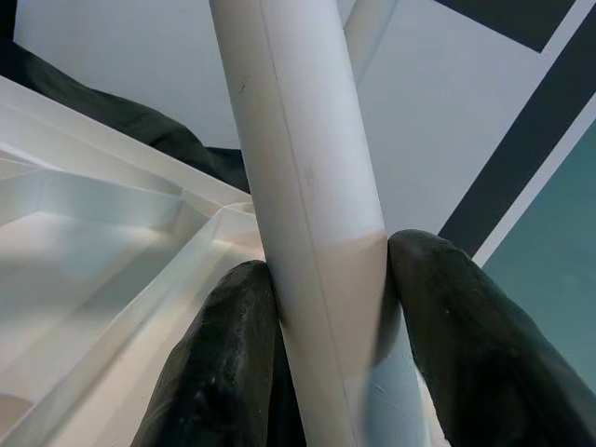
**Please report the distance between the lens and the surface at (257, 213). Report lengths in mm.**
About 95 mm.

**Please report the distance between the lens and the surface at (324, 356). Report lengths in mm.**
About 87 mm.

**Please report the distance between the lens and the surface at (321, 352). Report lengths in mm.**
About 87 mm.

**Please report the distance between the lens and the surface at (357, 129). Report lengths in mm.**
About 91 mm.

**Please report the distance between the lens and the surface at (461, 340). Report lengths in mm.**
About 60 mm.

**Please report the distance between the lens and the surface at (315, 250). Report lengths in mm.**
About 84 mm.

